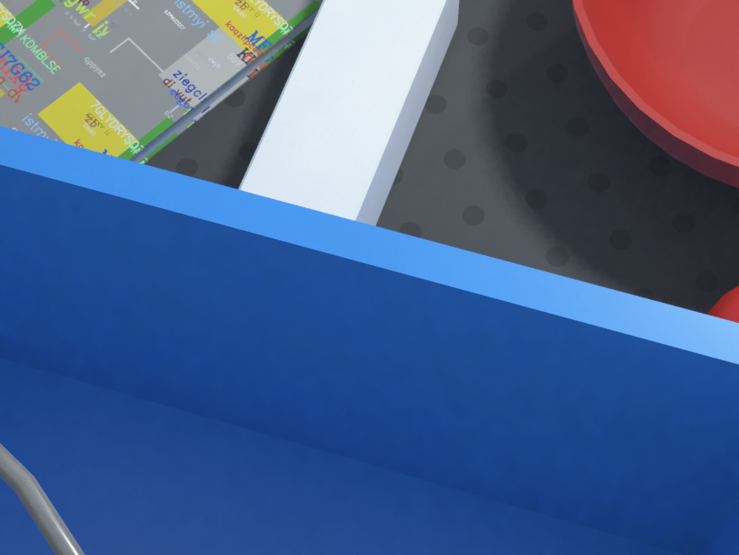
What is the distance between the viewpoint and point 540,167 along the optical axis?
0.554 meters

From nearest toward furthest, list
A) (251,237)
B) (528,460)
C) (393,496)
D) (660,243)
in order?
(251,237)
(528,460)
(393,496)
(660,243)

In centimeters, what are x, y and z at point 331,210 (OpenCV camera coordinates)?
(-1.3, -2.2, 50.2)

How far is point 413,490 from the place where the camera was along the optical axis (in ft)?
1.655

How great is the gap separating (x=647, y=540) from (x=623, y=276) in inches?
3.78

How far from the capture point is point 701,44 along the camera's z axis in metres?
0.569

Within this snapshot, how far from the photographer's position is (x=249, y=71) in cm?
56.9

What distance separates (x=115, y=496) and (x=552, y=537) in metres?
0.144

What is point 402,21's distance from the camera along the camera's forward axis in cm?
53.1

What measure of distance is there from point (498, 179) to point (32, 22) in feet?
0.600

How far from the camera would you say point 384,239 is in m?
0.357

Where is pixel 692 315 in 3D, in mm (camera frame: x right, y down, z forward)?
(74, 9, 348)

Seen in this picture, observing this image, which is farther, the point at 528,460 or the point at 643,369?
the point at 528,460

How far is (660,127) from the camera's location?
491 mm

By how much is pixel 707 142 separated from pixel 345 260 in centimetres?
23.3

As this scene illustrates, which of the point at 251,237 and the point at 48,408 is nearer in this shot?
the point at 251,237

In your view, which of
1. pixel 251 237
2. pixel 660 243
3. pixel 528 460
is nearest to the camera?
pixel 251 237

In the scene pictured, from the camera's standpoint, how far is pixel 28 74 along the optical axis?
0.560 m

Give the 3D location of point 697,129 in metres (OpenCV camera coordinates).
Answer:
(0.119, -0.054, 0.552)

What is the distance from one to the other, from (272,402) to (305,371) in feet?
0.137

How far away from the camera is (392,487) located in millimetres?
505

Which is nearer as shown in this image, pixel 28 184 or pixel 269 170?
pixel 28 184

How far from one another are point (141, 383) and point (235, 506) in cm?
5.1
